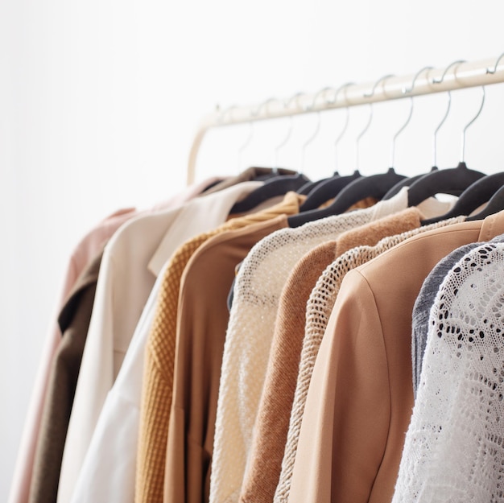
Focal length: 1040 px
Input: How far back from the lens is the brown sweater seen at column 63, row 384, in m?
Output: 1.3 m
